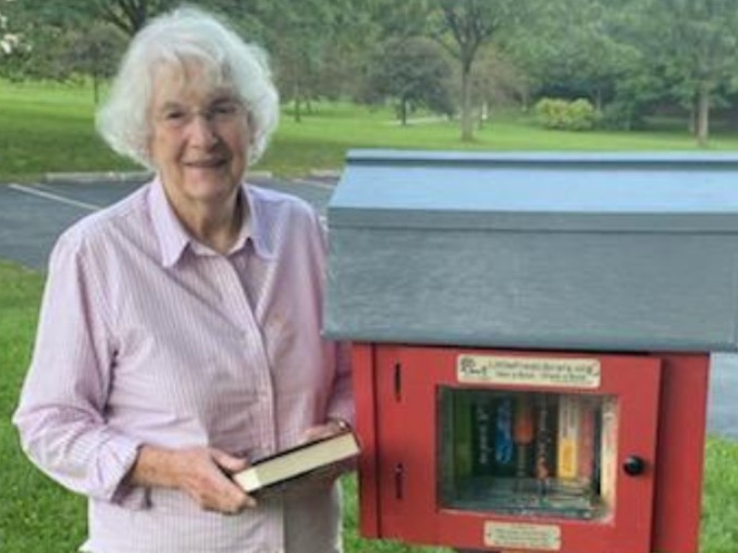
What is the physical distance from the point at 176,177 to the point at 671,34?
1542 inches

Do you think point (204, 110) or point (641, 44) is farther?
point (641, 44)

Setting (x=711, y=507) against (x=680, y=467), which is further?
(x=711, y=507)

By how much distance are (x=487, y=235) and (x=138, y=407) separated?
59cm

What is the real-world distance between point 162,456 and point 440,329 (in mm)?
447

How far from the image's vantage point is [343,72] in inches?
1555

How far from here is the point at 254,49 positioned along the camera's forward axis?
2.04 m

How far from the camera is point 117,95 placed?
1.96m

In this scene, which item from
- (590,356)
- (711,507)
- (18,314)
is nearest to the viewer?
(590,356)

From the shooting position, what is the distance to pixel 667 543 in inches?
71.7

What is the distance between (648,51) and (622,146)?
370 inches

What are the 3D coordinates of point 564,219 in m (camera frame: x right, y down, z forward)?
(0.25, -0.07, 1.71)

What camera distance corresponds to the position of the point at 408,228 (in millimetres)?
1766

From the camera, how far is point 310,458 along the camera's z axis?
1794 mm

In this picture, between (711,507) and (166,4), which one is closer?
(711,507)

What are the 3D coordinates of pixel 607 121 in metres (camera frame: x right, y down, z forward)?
(7.93, -5.15, 44.82)

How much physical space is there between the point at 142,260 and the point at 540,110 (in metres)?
42.9

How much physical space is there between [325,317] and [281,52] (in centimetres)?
2124

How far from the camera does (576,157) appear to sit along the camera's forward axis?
187cm

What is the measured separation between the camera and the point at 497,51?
39.2 metres

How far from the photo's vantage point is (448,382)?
181 centimetres

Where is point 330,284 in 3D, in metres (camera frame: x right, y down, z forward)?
(-0.05, 0.01, 1.81)

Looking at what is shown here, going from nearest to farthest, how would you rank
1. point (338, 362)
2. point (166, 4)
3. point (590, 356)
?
point (590, 356) < point (338, 362) < point (166, 4)
